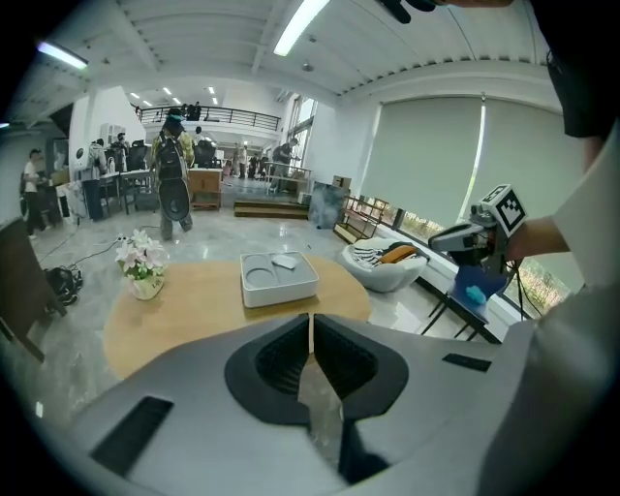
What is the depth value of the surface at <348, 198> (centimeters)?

241.2 centimeters.

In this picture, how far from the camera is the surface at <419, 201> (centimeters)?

174.5 centimeters.

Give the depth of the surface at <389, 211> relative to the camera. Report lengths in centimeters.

230.3 centimeters.

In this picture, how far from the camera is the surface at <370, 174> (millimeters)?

2457 millimeters.

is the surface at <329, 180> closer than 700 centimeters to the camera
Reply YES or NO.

YES.

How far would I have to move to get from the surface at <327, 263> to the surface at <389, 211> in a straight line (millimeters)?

2080 millimeters.

